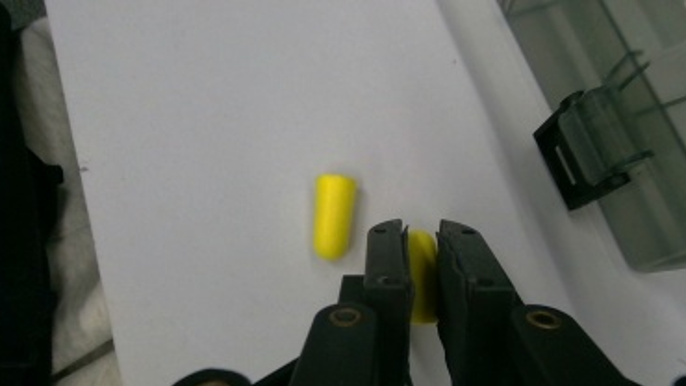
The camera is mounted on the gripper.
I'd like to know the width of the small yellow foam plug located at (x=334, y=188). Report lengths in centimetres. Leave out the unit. 1.0
